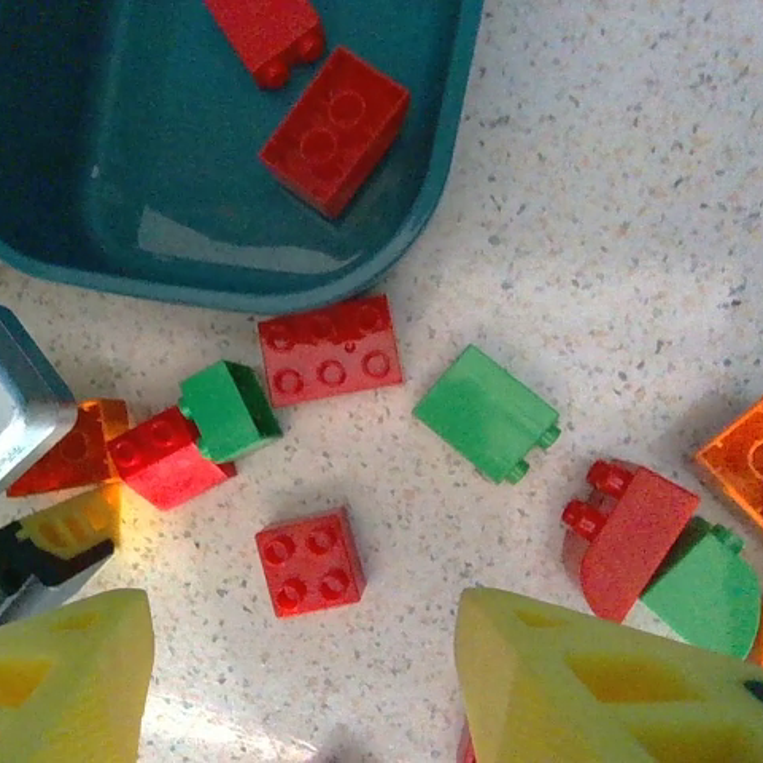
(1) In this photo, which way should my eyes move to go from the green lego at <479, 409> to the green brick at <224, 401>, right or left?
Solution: left
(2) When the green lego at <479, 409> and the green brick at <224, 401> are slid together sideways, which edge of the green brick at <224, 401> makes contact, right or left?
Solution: right
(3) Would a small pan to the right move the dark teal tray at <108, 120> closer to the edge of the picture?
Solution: yes
